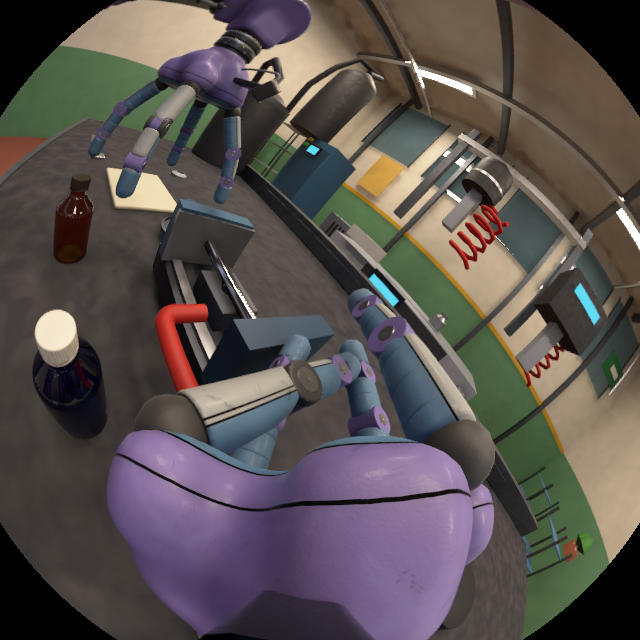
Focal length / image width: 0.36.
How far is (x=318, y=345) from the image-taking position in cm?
26.7

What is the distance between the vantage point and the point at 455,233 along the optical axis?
383.0cm

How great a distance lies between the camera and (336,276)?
36.86 inches

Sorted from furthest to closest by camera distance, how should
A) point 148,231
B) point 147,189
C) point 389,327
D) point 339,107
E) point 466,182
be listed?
point 466,182 → point 339,107 → point 147,189 → point 148,231 → point 389,327

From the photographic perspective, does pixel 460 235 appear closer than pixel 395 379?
No

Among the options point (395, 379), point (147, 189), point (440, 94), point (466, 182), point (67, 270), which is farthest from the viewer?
point (440, 94)

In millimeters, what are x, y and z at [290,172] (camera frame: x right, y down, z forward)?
(-374, -1868, 2462)

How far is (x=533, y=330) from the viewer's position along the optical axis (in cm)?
304.3

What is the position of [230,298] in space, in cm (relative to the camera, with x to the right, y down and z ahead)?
(-11.0, -2.6, 26.5)

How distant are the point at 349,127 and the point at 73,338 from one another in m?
7.024

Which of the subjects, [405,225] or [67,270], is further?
[405,225]

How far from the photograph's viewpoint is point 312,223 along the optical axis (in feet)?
3.329

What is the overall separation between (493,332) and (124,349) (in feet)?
15.932

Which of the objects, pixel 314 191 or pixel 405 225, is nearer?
pixel 314 191

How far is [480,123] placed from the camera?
2777 mm

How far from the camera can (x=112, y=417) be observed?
149mm

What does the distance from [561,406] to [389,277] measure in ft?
15.697

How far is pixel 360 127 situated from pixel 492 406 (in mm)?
7582

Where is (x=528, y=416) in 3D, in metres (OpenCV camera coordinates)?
(4.213, 1.950, 2.941)

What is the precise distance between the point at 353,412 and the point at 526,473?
6396mm

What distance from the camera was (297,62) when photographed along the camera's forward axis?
246.6 centimetres

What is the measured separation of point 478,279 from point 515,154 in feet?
10.505

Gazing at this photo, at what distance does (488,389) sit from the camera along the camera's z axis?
3.551 m
